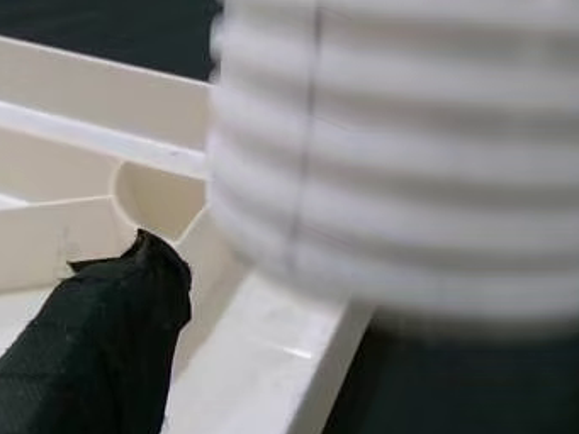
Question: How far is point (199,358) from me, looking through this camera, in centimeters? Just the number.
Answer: 19.8

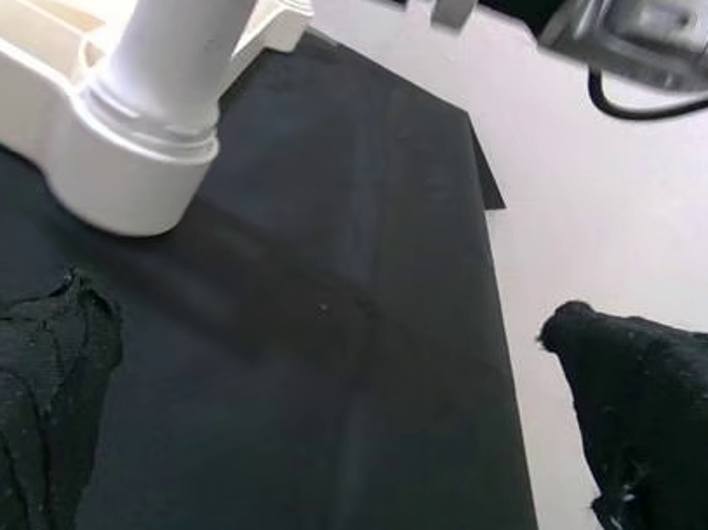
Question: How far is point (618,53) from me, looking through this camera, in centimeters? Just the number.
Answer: 21.1

